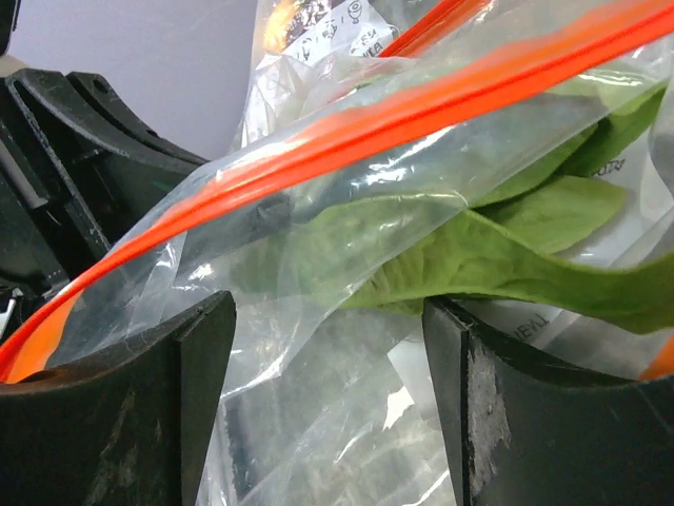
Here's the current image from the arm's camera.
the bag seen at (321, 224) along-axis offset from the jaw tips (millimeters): 9
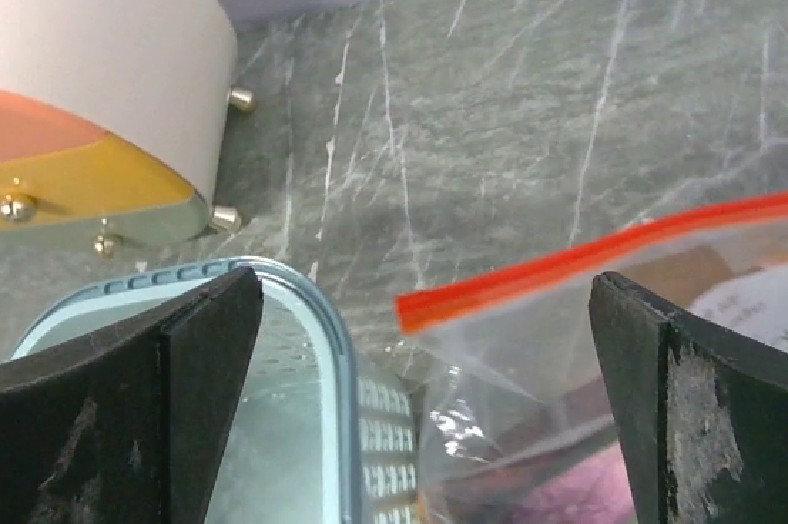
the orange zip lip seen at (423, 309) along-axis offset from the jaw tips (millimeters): 7
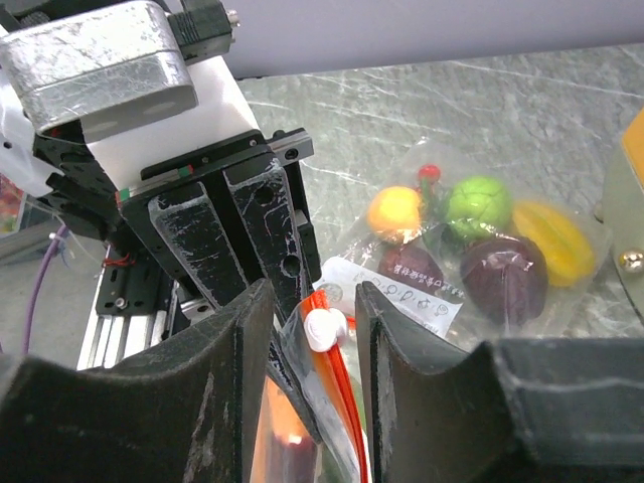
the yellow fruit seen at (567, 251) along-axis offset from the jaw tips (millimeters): 147
